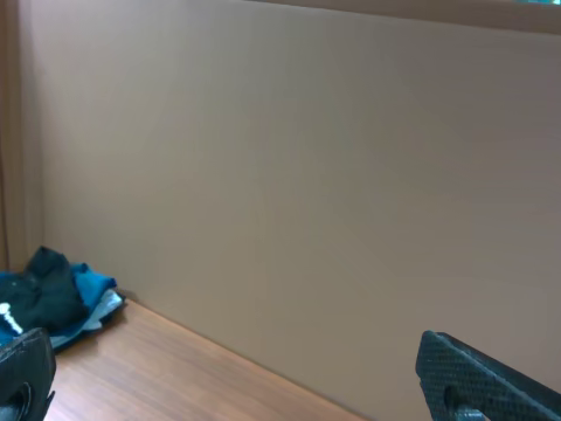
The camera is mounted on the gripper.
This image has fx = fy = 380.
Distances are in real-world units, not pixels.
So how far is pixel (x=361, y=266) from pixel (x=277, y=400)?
357 mm
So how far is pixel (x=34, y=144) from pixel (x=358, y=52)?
894 mm
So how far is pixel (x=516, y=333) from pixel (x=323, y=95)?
493 mm
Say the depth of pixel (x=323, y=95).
639 mm
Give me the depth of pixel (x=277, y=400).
812 mm
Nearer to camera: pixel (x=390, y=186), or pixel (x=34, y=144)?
pixel (x=390, y=186)
